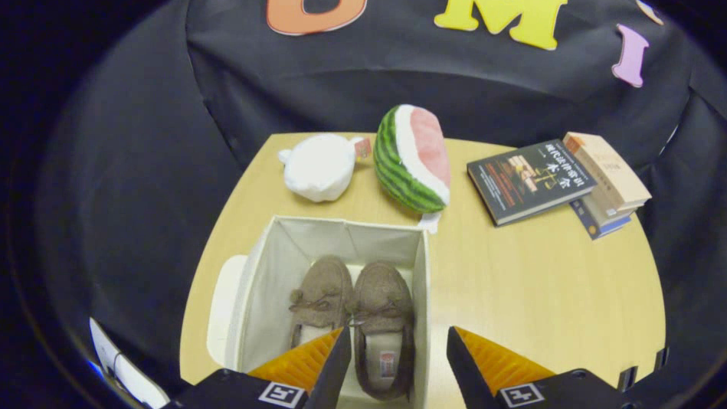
point (393, 319) distance from viewpoint:
0.291 m.
point (436, 158) distance from viewpoint:
0.426 m.
camera-to-point (499, 63) distance:
0.496 m.
